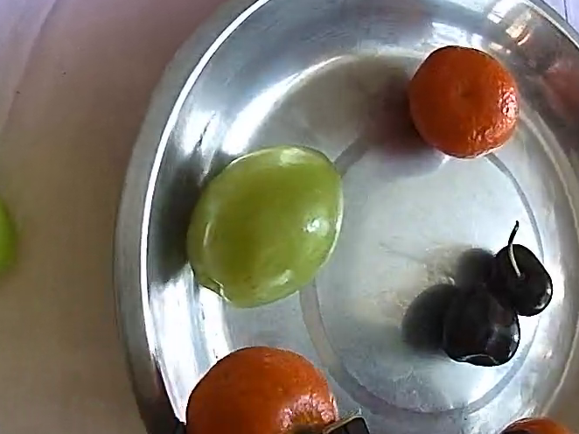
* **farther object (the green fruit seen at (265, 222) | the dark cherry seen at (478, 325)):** The dark cherry.
